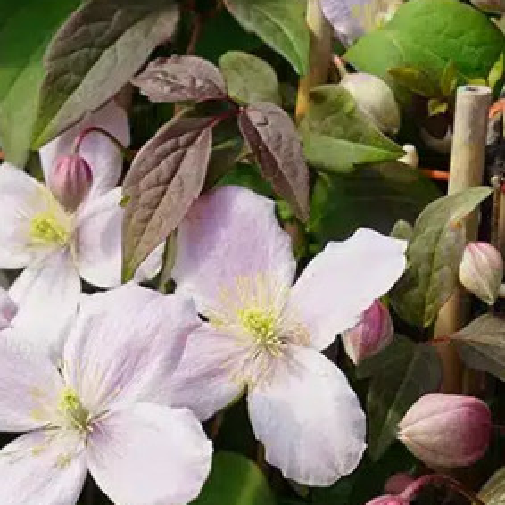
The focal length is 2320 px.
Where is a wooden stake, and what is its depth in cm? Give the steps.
Position in the image: (463, 179)
Opposite edges: (448, 389), (473, 86)
Size in the image = √((473 − 448)² + (389 − 86)²) = 304 px
Actual size ≈ 5.8 cm
Depth = focal length × actual size / size in the image = 2320 × 5.8 / 304 = 44.3 cm
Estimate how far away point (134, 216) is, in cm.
44.1
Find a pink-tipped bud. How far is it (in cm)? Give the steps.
Position in the image: (447, 430)
Opposite edges: (397, 430), (489, 430)
Size in the image = 489 − 397 = 92 px
Actual size ≈ 1.7 cm
Depth = focal length × actual size / size in the image = 2320 × 1.7 / 92 = 42.9 cm
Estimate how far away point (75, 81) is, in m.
0.473
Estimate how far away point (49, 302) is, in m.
0.471
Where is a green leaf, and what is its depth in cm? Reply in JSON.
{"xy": [100, 54], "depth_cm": 47.6}
